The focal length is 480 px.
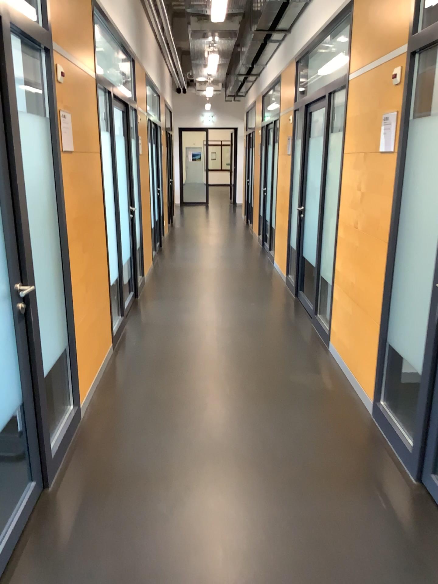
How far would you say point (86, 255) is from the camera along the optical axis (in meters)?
3.18

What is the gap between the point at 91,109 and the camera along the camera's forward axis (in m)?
3.20

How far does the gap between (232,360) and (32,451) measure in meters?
1.86

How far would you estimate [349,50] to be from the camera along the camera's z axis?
3203mm

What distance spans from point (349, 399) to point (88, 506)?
1.79 m

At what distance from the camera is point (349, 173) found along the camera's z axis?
3262mm

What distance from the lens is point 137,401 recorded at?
3186mm

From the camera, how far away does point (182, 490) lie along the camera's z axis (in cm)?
232

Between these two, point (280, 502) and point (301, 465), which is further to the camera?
point (301, 465)

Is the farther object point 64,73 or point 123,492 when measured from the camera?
point 64,73

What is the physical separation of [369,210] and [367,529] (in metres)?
1.85

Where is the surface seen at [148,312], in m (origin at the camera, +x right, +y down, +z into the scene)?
(-0.72, 0.28, 4.98)

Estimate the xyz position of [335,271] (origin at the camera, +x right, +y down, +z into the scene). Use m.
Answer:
(0.90, -0.11, 3.69)

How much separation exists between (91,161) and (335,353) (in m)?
2.33

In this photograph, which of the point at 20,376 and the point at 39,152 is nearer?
the point at 20,376

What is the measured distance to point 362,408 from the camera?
10.1 feet

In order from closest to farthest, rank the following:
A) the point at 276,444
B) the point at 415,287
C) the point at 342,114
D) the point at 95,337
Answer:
1. the point at 415,287
2. the point at 276,444
3. the point at 95,337
4. the point at 342,114

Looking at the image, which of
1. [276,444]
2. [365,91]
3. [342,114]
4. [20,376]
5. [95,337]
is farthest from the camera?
[342,114]

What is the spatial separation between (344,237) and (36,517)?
99.2 inches

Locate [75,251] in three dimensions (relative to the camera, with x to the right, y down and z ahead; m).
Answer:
(-0.89, -0.22, 3.02)

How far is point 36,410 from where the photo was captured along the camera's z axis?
2164mm

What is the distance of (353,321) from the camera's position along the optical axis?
3330mm

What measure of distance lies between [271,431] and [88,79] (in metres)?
2.50
